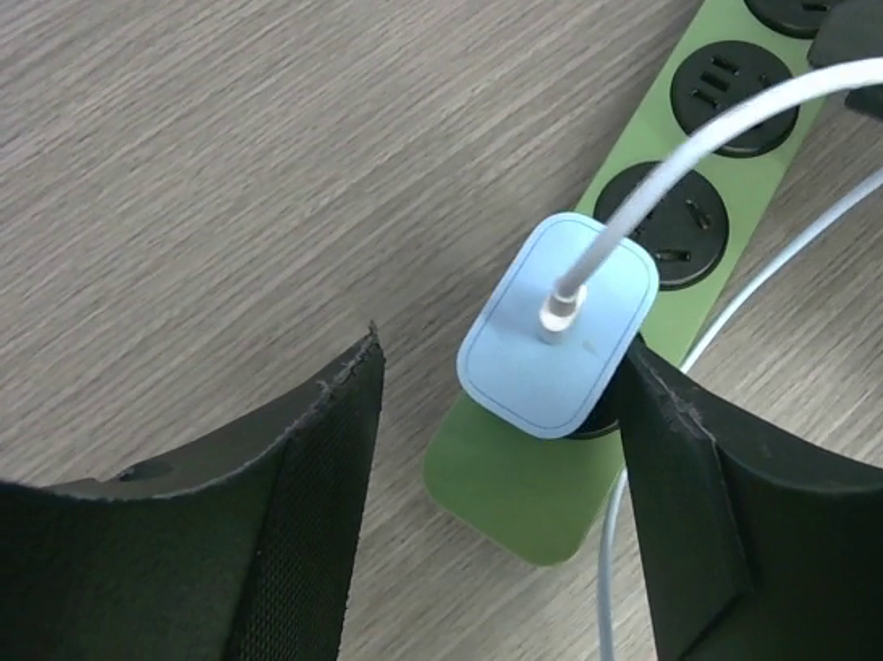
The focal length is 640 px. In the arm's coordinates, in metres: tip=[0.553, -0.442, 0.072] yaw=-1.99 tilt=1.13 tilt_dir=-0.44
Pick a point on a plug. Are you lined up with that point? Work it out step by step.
Plug: pixel (534, 382)
Where the gripper would land if lowered vertically: (504, 354)
Gap right in the picture ≈ 0.004 m
Gap up in the picture ≈ -0.009 m
Picture right, in the arm's axes = (cos(yaw), sin(yaw)) = (cos(-1.99), sin(-1.99)) = (-0.407, -0.913)
Picture up, in the arm's axes = (-sin(yaw), cos(yaw)) = (0.913, -0.407)
Move = gap right × picture right + gap up × picture up = 0.004 × (-0.407, -0.913) + (-0.009) × (0.913, -0.407) = (-0.010, 0.000) m
Target = tip + move = (0.553, -0.442) + (-0.010, 0.000) = (0.543, -0.442) m
Length of the move = √((-0.010)² + 0.000²) = 0.010 m
Lined up (within 0.02 m)? 0.010 < 0.02, so yes
